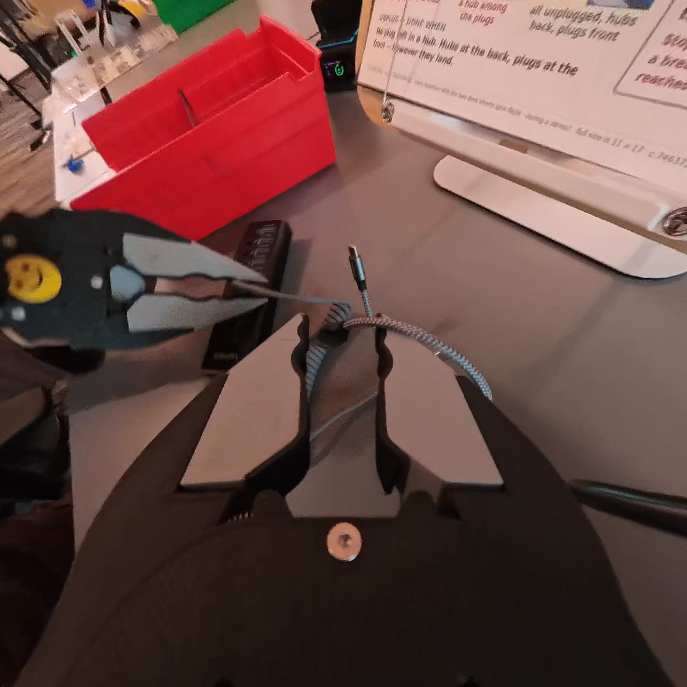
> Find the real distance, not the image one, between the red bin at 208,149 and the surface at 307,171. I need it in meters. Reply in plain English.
Estimated: 0.115 m.
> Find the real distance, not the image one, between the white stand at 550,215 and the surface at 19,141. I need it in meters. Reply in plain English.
Estimated: 6.003 m.
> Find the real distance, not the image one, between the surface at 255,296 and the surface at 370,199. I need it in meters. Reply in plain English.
Estimated: 0.173 m.
